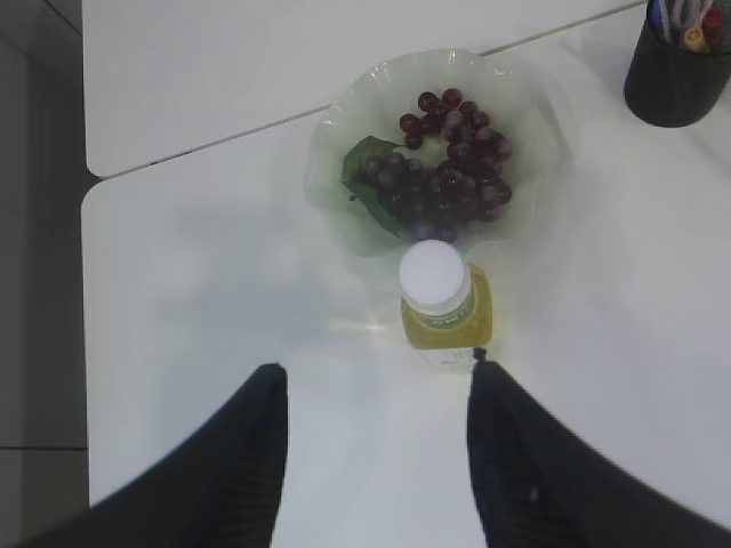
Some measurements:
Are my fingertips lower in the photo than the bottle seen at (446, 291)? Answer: yes
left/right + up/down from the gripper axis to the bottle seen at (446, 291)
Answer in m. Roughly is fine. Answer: 0.04 to the right; 0.05 down
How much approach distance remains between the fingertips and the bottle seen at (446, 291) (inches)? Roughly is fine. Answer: 7
